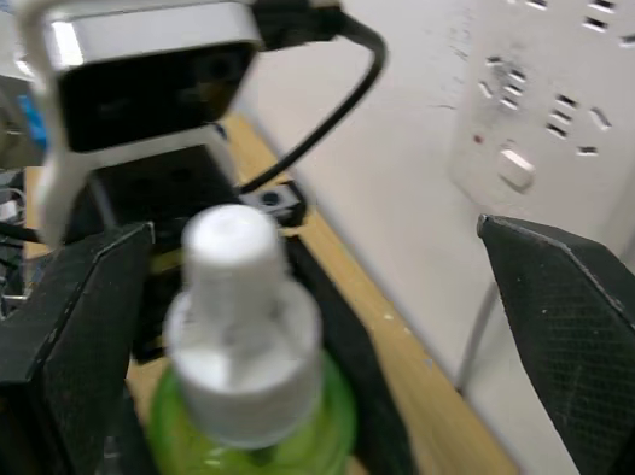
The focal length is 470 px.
width of the small white cap (mm) = 30
